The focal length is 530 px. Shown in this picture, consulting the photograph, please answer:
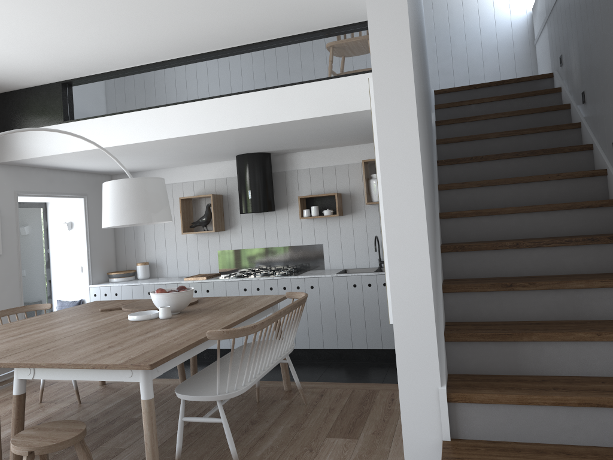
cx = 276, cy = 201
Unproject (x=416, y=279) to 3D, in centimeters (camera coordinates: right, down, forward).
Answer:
(60, 33, 225)

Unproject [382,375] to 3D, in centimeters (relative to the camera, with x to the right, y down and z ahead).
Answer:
(99, 160, 485)

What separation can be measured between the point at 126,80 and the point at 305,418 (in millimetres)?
3321

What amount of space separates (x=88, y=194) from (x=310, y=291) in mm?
3094

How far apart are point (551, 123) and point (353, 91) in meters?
1.54

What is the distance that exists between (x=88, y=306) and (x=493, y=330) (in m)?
3.34

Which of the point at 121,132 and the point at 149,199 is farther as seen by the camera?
the point at 121,132

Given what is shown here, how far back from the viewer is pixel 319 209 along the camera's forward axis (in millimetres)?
6163

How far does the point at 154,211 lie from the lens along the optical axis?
3325 mm

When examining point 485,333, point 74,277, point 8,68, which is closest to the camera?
point 485,333

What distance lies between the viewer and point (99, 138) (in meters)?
4.90

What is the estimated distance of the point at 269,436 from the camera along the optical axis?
332 cm

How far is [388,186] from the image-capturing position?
2.30 m

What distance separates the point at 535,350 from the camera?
2.37m

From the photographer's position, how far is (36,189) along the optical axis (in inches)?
229

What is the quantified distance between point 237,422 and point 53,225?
420 centimetres

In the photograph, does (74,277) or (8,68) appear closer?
(8,68)

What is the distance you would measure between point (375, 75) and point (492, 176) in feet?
5.92

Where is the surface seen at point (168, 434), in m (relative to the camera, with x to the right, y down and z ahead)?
(-0.70, 1.53, 3.49)

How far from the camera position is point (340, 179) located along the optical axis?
6.09 metres

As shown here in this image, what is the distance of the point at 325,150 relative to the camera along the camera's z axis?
616cm

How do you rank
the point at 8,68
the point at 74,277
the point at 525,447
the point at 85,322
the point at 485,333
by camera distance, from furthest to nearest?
the point at 74,277 > the point at 8,68 > the point at 85,322 > the point at 485,333 > the point at 525,447

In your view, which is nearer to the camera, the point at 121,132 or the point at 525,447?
the point at 525,447
